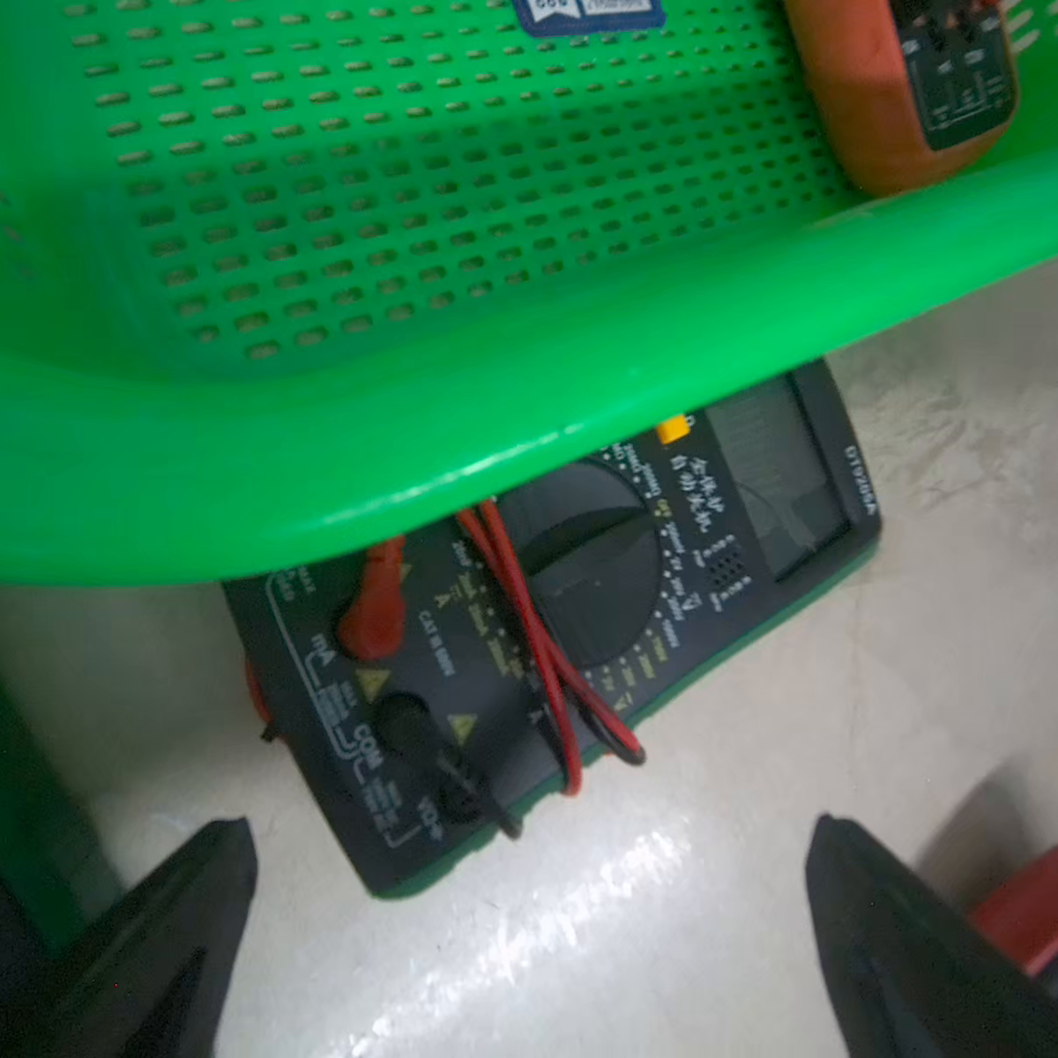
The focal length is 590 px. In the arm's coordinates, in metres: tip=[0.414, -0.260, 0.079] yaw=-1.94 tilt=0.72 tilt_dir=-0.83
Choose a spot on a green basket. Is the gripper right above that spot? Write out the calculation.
Green basket: at (177, 288)
Going straight down, the gripper lands at: (496, 809)
Gap right in the image ≈ -0.066 m
Gap up in the image ≈ 0.102 m
Image right, in the arm's axes = (cos(yaw), sin(yaw)) = (cos(-1.94), sin(-1.94)) = (-0.361, -0.933)
Image up, in the arm's axes = (-sin(yaw), cos(yaw)) = (0.933, -0.361)
Move = gap right * image right + gap up * image up = -0.066 * (-0.361, -0.933) + 0.102 * (0.933, -0.361) = (0.119, 0.025) m
Goal = tip + move = (0.414, -0.260) + (0.119, 0.025) = (0.533, -0.235) m
Length of the move = sqrt(0.119^2 + 0.025^2) = 0.122 m
Lined up (within 0.02 m)? 0.122 >= 0.02, so no
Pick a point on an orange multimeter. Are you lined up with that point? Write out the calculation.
Orange multimeter: at (906, 63)
Going straight down, the gripper lands at: (496, 809)
Gap right in the image ≈ 0.125 m
Gap up in the image ≈ 0.189 m
Image right, in the arm's axes = (cos(yaw), sin(yaw)) = (cos(-1.94), sin(-1.94)) = (-0.361, -0.933)
Image up, in the arm's axes = (-sin(yaw), cos(yaw)) = (0.933, -0.361)
Move = gap right * image right + gap up * image up = 0.125 * (-0.361, -0.933) + 0.189 * (0.933, -0.361) = (0.131, -0.185) m
Goal = tip + move = (0.414, -0.260) + (0.131, -0.185) = (0.545, -0.445) m
Length of the move = sqrt(0.131^2 + (-0.185)^2) = 0.227 m
Lined up (within 0.02 m)? 0.227 >= 0.02, so no
